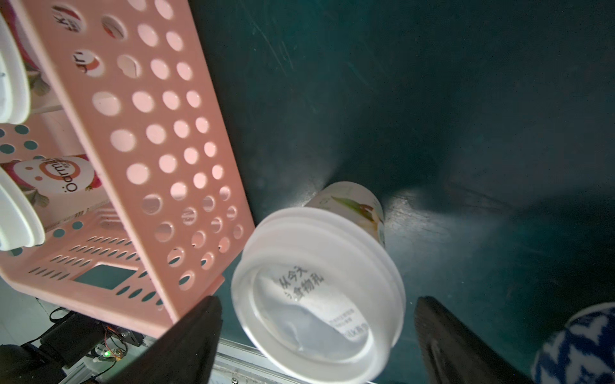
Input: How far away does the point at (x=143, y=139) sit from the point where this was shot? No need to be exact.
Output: The z-distance from the camera to the point at (x=143, y=139) is 10 centimetres.
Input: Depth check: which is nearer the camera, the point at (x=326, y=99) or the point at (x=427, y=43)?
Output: Measured from the camera, the closer of the point at (x=326, y=99) and the point at (x=427, y=43) is the point at (x=427, y=43).
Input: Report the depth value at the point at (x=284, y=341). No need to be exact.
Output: The distance from the camera to the point at (x=284, y=341) is 9 centimetres.
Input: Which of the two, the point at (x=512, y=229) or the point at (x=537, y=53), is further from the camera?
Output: Depth comparison of the point at (x=512, y=229) and the point at (x=537, y=53): the farther is the point at (x=512, y=229).
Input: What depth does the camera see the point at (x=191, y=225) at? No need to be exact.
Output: The depth of the point at (x=191, y=225) is 12 centimetres.
